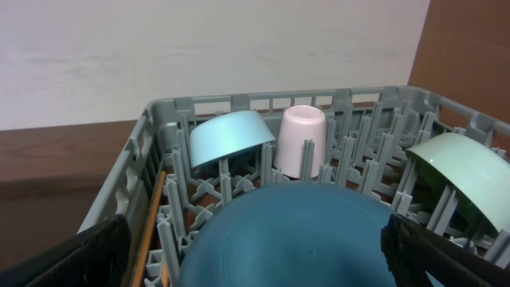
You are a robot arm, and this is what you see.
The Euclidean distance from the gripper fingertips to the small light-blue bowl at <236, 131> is 8.5 in.
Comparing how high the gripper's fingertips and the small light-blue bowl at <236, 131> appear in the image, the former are lower.
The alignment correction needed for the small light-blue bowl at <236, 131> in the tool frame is 0.8 in left and 1.7 in down.
